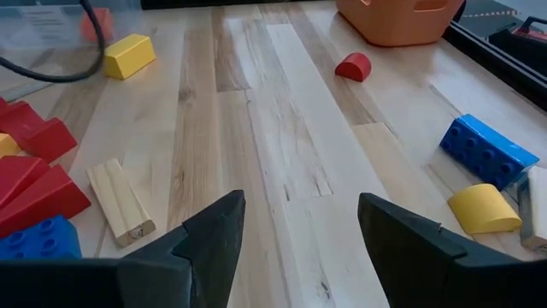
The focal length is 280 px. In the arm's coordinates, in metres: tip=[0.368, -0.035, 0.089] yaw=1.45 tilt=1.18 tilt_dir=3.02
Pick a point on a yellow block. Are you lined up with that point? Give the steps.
Yellow block: at (130, 54)
Where the gripper would land if lowered vertically: (293, 295)
Error right in the picture ~ -0.191 m
Error up in the picture ~ 0.262 m
Picture right, in the arm's axes = (cos(yaw), sin(yaw)) = (cos(1.45), sin(1.45)) = (0.121, 0.993)
Picture up, in the arm's axes = (-sin(yaw), cos(yaw)) = (-0.993, 0.121)
Move = error right * picture right + error up * picture up = -0.191 * (0.121, 0.993) + 0.262 * (-0.993, 0.121) = (-0.283, -0.158) m
Goal = tip + move = (0.368, -0.035) + (-0.283, -0.158) = (0.085, -0.193) m
Length of the move = sqrt((-0.283)**2 + (-0.158)**2) = 0.324 m
Lined up (within 0.02 m)? 0.324 >= 0.02, so no
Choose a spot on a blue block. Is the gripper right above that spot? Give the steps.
Blue block: at (494, 158)
Where the gripper would land if lowered vertically: (293, 295)
Error right in the picture ~ 0.165 m
Error up in the picture ~ 0.097 m
Picture right, in the arm's axes = (cos(yaw), sin(yaw)) = (cos(1.45), sin(1.45)) = (0.121, 0.993)
Picture up, in the arm's axes = (-sin(yaw), cos(yaw)) = (-0.993, 0.121)
Move = error right * picture right + error up * picture up = 0.165 * (0.121, 0.993) + 0.097 * (-0.993, 0.121) = (-0.076, 0.176) m
Goal = tip + move = (0.368, -0.035) + (-0.076, 0.176) = (0.292, 0.141) m
Length of the move = sqrt((-0.076)**2 + 0.176**2) = 0.192 m
Lined up (within 0.02 m)? 0.192 >= 0.02, so no
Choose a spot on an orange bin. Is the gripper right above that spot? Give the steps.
Orange bin: at (396, 22)
Where the gripper would land if lowered vertically: (293, 295)
Error right in the picture ~ 0.147 m
Error up in the picture ~ 0.331 m
Picture right, in the arm's axes = (cos(yaw), sin(yaw)) = (cos(1.45), sin(1.45)) = (0.121, 0.993)
Picture up, in the arm's axes = (-sin(yaw), cos(yaw)) = (-0.993, 0.121)
Move = error right * picture right + error up * picture up = 0.147 * (0.121, 0.993) + 0.331 * (-0.993, 0.121) = (-0.311, 0.186) m
Goal = tip + move = (0.368, -0.035) + (-0.311, 0.186) = (0.057, 0.151) m
Length of the move = sqrt((-0.311)**2 + 0.186**2) = 0.362 m
Lined up (within 0.02 m)? 0.362 >= 0.02, so no
